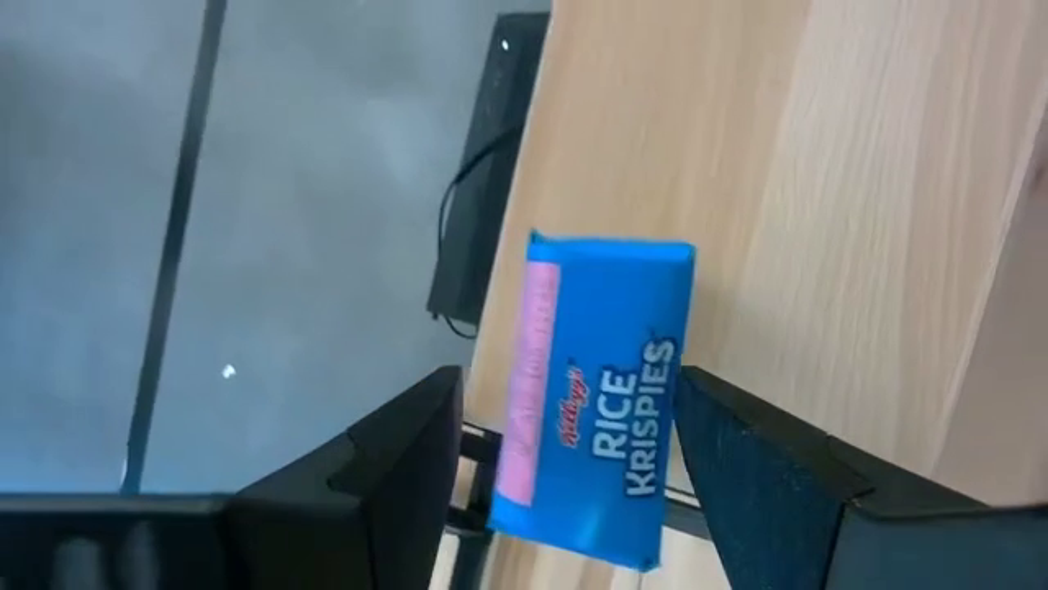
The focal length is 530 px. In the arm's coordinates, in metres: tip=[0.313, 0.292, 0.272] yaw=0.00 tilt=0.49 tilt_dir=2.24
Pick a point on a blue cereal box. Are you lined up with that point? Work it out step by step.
Blue cereal box: pixel (606, 297)
Going straight down, the gripper lands at: (578, 390)
Gap right in the picture ≈ 0.006 m
Gap up in the picture ≈ 0.019 m
Picture right, in the arm's axes = (cos(yaw), sin(yaw)) = (cos(0.00), sin(0.00)) = (1.000, 0.000)
Picture up, in the arm's axes = (-sin(yaw), cos(yaw)) = (0.000, 1.000)
Move = gap right * picture right + gap up * picture up = 0.006 * (1.000, 0.000) + 0.019 * (0.000, 1.000) = (0.006, 0.019) m
Goal = tip + move = (0.313, 0.292) + (0.006, 0.019) = (0.319, 0.311) m
Length of the move = sqrt(0.006^2 + 0.019^2) = 0.01992 m
Lined up (within 0.02 m)? 0.01992 < 0.02, so yes
